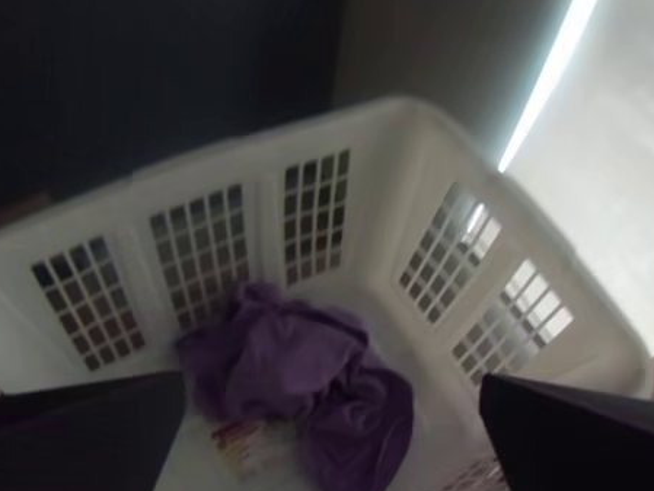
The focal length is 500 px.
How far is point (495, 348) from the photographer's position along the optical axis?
542mm

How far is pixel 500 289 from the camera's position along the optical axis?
517mm

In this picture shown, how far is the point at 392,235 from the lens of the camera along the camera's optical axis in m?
0.635

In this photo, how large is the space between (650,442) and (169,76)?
1006 millimetres

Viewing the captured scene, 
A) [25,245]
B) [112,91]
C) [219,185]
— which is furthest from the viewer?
[112,91]

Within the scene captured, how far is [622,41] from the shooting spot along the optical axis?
1.736 ft

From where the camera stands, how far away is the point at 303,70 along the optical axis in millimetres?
1090

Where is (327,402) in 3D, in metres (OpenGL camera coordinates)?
(0.000, -0.182, -0.562)

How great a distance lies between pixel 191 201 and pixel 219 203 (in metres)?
0.031

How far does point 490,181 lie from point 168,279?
1.174ft

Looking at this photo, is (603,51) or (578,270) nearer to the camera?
(578,270)

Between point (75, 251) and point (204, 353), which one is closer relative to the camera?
point (75, 251)

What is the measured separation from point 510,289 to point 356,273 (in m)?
0.238

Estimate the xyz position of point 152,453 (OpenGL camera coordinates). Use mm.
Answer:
(-35, -41, -89)

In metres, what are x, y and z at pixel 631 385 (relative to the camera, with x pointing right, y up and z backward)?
(0.268, -0.122, -0.372)

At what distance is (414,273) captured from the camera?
0.636 m

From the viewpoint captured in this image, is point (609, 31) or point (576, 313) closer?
point (576, 313)

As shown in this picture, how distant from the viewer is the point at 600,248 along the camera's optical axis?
67.2cm

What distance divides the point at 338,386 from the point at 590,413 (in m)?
0.527

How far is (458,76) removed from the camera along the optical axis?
83.3 centimetres

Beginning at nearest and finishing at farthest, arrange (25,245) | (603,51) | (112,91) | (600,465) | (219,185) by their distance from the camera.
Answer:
(600,465), (25,245), (219,185), (603,51), (112,91)

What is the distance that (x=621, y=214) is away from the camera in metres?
0.621

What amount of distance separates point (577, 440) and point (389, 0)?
1.011m
